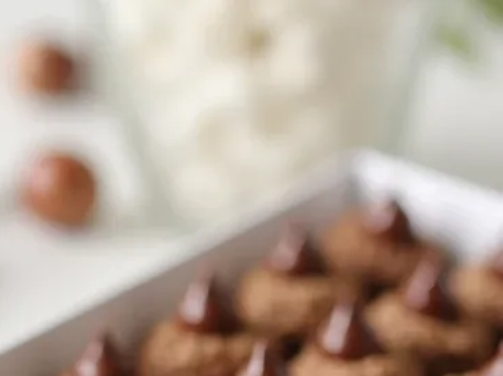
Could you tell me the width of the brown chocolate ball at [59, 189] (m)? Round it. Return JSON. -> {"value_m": 0.02}
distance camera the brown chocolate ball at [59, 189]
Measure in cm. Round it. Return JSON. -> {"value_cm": 59}
